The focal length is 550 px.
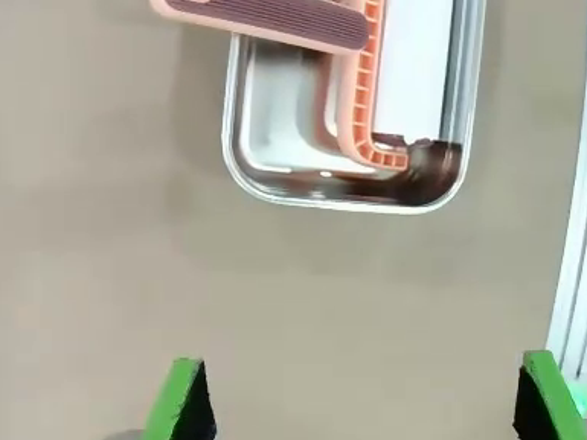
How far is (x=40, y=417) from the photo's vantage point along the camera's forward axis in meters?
0.317

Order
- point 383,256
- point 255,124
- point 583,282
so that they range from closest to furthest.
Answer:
point 255,124, point 383,256, point 583,282

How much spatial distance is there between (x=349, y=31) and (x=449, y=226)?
147 mm

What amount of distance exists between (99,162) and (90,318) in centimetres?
9.3

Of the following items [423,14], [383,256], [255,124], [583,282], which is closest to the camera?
[423,14]

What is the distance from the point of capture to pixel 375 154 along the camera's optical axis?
0.290 meters

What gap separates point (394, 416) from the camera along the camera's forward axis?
359 millimetres

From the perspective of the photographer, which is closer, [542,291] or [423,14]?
[423,14]

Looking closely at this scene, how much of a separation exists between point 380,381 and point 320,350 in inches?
1.89

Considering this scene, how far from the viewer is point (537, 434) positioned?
10.9 cm

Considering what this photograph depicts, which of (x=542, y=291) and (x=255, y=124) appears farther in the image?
(x=542, y=291)

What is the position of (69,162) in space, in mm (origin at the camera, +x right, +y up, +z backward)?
(-129, 32, -299)

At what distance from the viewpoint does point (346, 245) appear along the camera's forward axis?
0.334 m

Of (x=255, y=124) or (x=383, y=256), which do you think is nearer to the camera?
(x=255, y=124)

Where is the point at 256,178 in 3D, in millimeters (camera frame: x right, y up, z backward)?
(-20, 22, -301)

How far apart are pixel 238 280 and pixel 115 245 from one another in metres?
0.076

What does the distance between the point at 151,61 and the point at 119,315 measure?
14.8 centimetres

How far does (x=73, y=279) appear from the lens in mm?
309

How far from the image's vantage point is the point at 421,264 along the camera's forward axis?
1.132ft

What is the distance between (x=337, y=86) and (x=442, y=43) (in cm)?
6.2

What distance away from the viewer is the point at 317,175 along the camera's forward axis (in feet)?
1.040

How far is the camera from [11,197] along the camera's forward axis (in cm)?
29.5

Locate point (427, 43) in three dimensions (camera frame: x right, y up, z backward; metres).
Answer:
(0.070, 0.095, -0.278)
